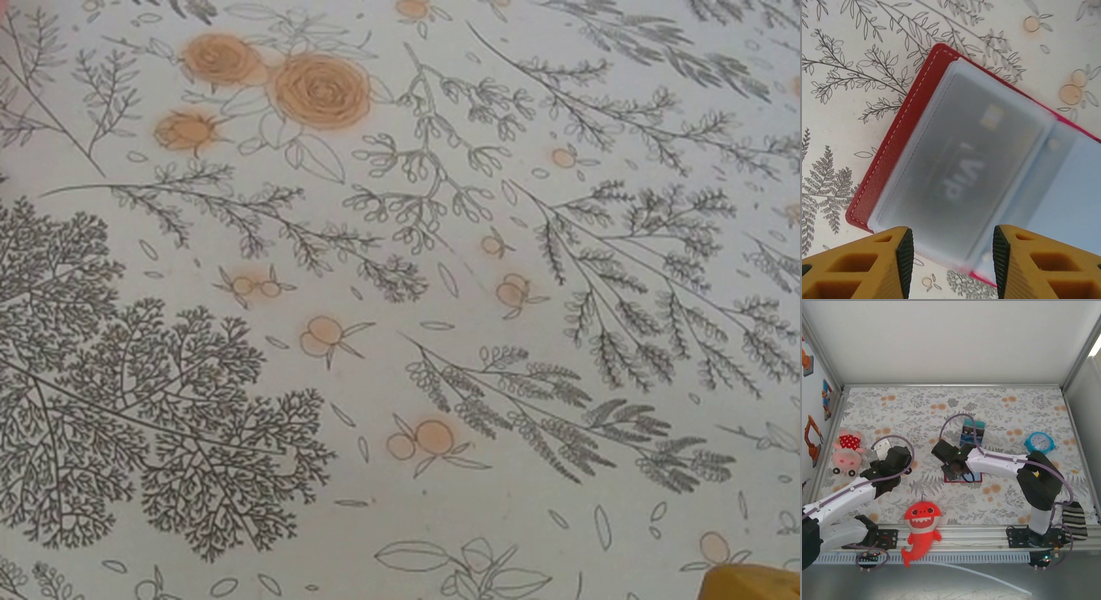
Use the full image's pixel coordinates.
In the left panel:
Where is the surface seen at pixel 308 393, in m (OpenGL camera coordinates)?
(-0.028, -0.029, -0.225)

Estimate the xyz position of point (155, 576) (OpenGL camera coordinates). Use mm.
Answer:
(-65, -74, -189)

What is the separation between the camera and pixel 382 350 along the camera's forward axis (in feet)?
0.784

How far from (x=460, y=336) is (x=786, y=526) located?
11.6 cm

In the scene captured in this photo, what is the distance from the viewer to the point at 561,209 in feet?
0.937

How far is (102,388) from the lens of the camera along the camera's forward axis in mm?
211

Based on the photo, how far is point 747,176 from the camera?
0.316 meters

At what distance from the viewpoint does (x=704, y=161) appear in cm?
31.5

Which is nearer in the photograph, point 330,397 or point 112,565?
point 112,565

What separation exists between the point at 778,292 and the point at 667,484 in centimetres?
9.6

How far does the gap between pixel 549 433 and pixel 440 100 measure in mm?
139

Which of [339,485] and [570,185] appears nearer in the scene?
[339,485]

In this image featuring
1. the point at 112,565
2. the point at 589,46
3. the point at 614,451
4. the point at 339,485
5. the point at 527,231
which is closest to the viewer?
the point at 112,565

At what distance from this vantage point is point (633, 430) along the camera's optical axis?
0.805 feet

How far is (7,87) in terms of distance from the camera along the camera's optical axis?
25.6 cm

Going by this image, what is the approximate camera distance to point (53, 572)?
183 mm

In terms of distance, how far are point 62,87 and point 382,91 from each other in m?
0.120
